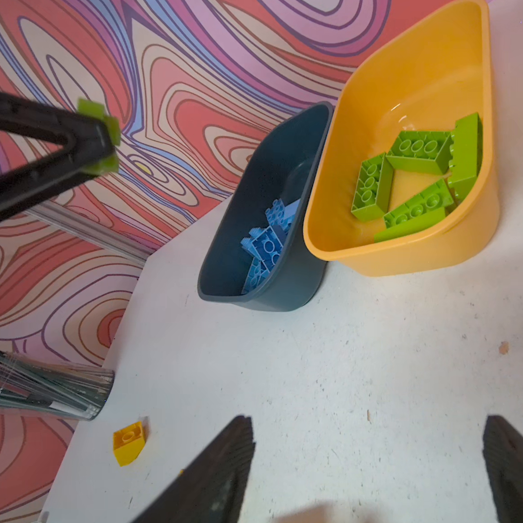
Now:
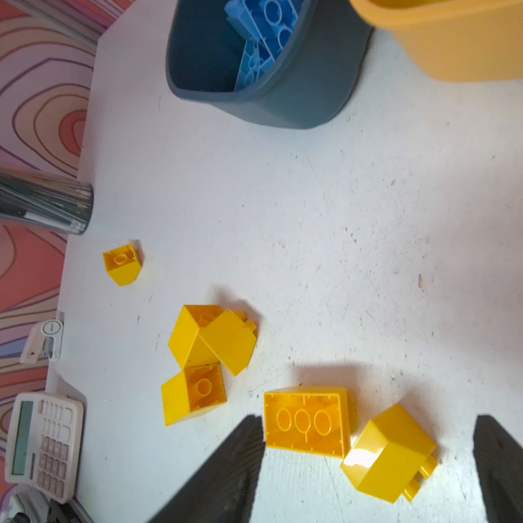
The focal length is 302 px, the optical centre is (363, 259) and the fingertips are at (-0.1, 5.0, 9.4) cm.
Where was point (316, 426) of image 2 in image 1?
out of view
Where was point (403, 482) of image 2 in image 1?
out of view
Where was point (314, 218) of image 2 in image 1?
[294, 376]
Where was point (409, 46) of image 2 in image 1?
[348, 264]
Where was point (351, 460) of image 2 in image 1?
out of view
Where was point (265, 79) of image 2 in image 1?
[263, 284]
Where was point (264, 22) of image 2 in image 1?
[264, 252]
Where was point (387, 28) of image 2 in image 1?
[331, 259]
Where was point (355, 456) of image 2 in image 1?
out of view
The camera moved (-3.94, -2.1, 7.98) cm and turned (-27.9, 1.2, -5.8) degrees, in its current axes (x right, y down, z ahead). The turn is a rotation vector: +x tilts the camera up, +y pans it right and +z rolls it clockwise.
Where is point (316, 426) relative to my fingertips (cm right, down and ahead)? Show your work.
In image 1: out of view, so can't triangulate
Estimated depth: about 17.8 cm
Right of the camera: about -2.8 cm
Down from the camera: about 9.2 cm
From the fingertips = (right, down, depth) - fingertips = (-2.8, 9.2, 17.8) - (-0.1, 5.0, 9.4) = (-2.7, 4.2, 8.4) cm
Between the fingers? no
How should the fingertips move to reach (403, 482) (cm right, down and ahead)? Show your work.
In image 1: out of view, so can't triangulate
Estimated depth: about 14.9 cm
Right of the camera: about 2.0 cm
Down from the camera: about 10.3 cm
From the fingertips = (right, down, depth) - fingertips = (2.0, 10.3, 14.9) - (-0.1, 5.0, 9.4) = (2.1, 5.3, 5.5) cm
Between the fingers? no
